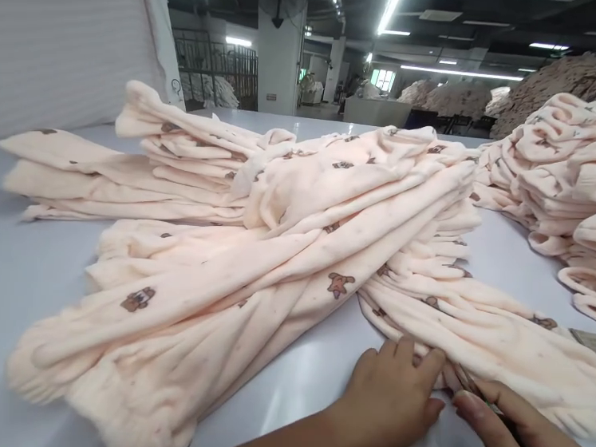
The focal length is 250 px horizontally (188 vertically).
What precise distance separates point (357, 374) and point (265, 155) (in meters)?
0.43

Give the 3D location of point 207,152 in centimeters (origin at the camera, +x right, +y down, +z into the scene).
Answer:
(-16.4, -17.2, 44.8)

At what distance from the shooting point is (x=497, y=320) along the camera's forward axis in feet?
0.96

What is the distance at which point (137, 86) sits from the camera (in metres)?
0.42

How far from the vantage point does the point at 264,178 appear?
44.2 cm

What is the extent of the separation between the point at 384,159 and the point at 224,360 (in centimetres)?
37.2

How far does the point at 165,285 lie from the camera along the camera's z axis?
0.30 meters

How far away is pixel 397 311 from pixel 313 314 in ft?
0.40

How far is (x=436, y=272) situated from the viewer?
35.6 cm

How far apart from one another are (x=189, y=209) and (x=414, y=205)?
0.42m

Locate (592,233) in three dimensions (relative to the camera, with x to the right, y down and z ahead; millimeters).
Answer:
(515, 22, 417)

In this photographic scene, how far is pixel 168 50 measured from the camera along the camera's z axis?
4.741 feet

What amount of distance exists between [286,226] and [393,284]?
19.3 cm

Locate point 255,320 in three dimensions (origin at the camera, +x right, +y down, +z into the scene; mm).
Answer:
(-45, 137, 283)

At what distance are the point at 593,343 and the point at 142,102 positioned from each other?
34.72 inches

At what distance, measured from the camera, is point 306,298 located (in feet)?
1.05

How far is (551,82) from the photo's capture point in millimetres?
2985

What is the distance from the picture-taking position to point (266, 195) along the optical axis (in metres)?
0.44
